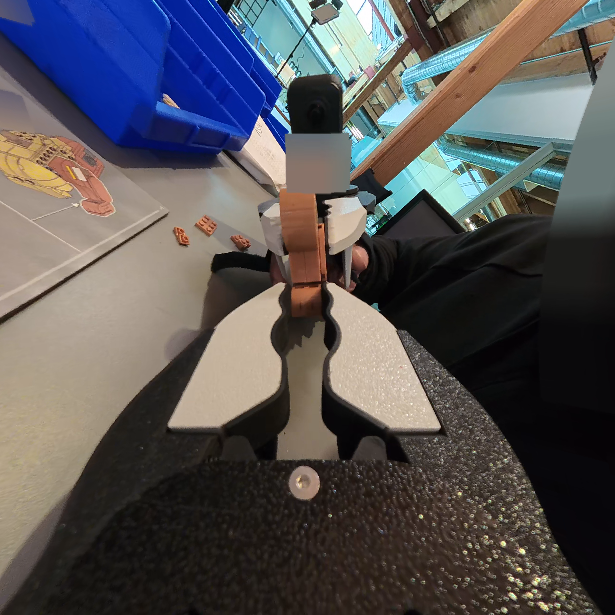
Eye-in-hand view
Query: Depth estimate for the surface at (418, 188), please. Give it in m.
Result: 4.497 m
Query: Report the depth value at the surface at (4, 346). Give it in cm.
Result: 10.2 cm
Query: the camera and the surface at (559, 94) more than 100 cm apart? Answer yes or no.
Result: yes
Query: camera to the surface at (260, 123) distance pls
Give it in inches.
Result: 18.8 in
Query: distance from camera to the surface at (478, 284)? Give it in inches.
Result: 12.3 in
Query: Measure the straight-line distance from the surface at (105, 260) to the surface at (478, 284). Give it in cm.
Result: 36.3 cm
